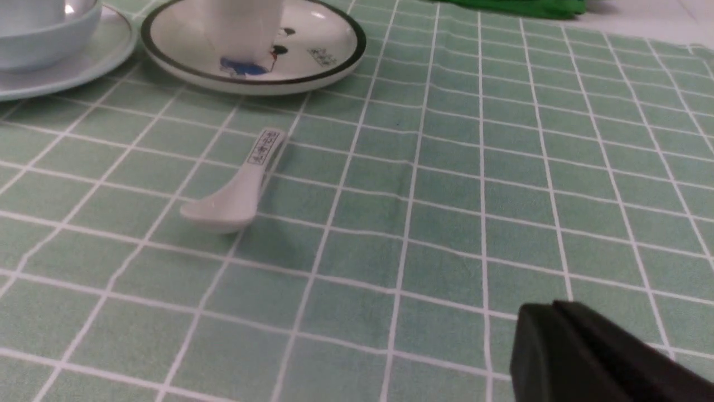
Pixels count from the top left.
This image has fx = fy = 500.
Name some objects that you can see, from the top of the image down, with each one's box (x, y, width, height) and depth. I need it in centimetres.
white plate: [141, 0, 225, 95], 47.5 cm
white bowl: [0, 0, 102, 73], 35.2 cm
white cup: [197, 0, 89, 63], 40.5 cm
white plate: [0, 6, 138, 95], 42.1 cm
white spoon: [180, 128, 106, 106], 29.3 cm

